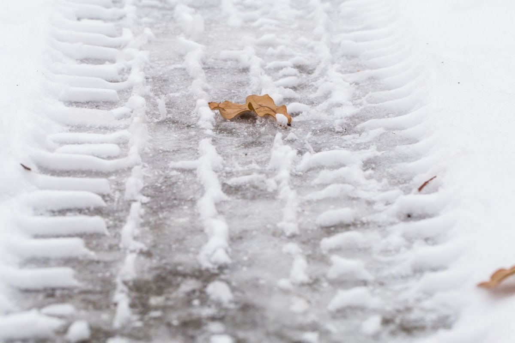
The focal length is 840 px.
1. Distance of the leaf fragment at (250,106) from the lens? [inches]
20.8 inches
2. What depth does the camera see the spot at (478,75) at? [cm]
53.1 centimetres
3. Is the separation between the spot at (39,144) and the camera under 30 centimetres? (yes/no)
no
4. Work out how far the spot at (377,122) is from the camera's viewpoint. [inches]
20.4 inches
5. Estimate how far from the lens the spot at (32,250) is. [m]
0.411 metres
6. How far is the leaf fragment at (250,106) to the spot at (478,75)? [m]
0.145 metres
